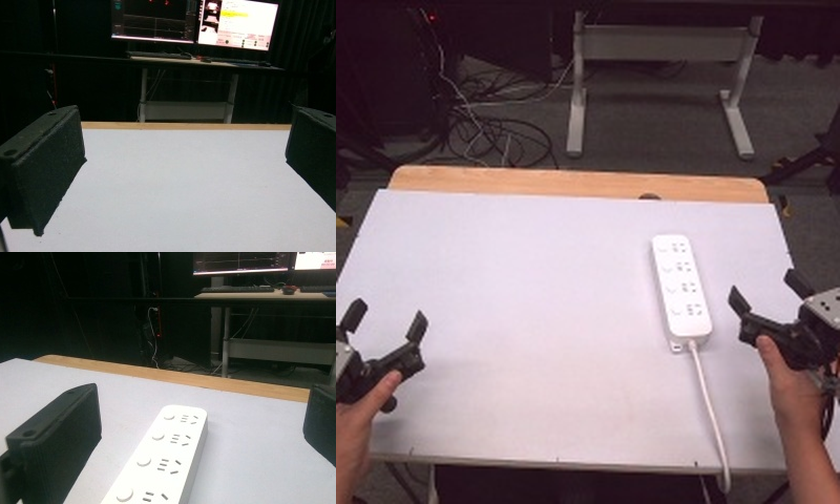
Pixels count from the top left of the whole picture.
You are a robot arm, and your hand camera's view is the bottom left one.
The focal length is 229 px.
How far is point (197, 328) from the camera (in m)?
2.065
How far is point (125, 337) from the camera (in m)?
1.791
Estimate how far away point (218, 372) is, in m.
2.054
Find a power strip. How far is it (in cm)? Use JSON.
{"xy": [161, 458], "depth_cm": 25.4}
